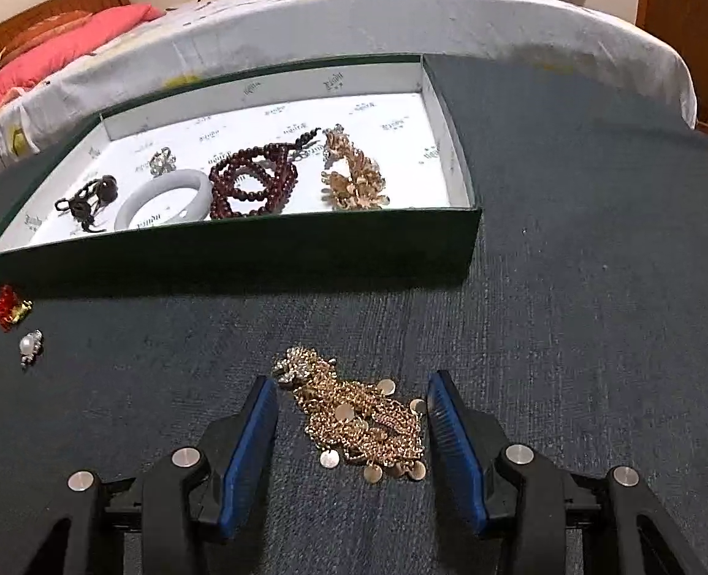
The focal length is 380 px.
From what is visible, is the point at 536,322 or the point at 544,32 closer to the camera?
the point at 536,322

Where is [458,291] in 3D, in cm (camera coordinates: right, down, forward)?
(4.4, 0.2, 15.3)

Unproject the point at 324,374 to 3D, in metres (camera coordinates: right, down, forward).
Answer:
(-0.010, 0.031, 0.132)

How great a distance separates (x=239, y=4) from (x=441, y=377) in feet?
3.099

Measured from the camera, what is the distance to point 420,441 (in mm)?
113

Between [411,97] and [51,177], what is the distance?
0.326 m

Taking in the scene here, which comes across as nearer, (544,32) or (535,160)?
(535,160)

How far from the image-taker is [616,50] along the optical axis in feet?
1.193

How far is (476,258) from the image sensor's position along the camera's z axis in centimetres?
16.4

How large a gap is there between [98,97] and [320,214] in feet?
2.327

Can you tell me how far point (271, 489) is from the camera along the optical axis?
109 mm

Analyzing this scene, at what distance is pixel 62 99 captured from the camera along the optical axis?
0.538m

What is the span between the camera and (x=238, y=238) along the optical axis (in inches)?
5.79

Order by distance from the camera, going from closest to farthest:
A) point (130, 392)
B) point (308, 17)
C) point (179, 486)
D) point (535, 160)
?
1. point (179, 486)
2. point (130, 392)
3. point (535, 160)
4. point (308, 17)

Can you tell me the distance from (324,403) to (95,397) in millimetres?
107

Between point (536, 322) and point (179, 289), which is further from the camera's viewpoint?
point (179, 289)

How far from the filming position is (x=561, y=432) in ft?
0.359

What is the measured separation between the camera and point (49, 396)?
13.5cm

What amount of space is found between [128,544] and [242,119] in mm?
306

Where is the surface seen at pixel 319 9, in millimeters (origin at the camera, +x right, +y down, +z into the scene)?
(-48, -393, 424)

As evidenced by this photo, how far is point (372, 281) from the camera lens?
161 mm

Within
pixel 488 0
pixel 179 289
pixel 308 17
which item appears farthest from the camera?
pixel 308 17

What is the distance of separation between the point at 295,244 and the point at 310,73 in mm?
210
